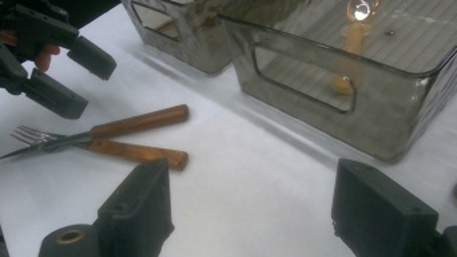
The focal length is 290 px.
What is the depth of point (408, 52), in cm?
24.9
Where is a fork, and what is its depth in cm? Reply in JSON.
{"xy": [134, 153], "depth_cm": 24.7}
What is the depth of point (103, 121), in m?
0.302
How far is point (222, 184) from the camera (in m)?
0.220
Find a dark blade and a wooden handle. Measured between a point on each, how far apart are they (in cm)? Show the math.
Dark blade: at (51, 145), depth ~ 28.7 cm
Wooden handle: at (173, 114), depth ~ 26.5 cm
Gap across the image ~ 12.8 cm
Depth gap = 28.7 - 26.5 = 2.2 cm
Straight-line distance = sqrt(gap across the image**2 + depth gap**2) = sqrt(12.8**2 + 2.2**2) = 13.0 cm
